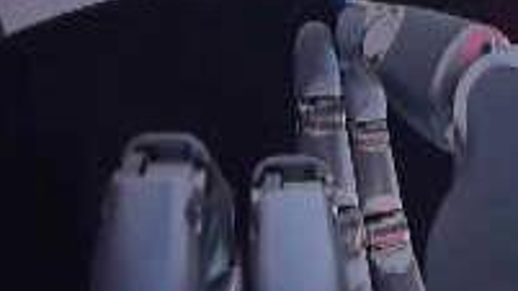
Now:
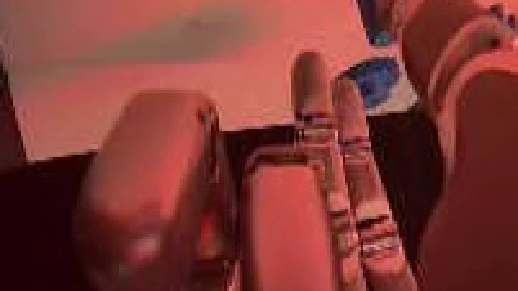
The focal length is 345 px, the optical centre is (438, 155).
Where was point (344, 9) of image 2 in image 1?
out of view
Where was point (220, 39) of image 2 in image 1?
out of view
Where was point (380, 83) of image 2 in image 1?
out of view
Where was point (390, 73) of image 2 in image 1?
out of view
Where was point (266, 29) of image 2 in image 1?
out of view
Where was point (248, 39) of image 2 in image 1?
out of view
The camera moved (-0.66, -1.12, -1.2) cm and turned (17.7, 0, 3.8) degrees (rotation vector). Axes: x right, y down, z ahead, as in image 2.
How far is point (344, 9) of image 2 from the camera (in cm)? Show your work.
Same point in image 1: out of view, so can't triangulate
Estimated depth ≈ 18.5 cm
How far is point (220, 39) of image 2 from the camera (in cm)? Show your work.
Same point in image 1: out of view, so can't triangulate
Estimated depth ≈ 15.1 cm
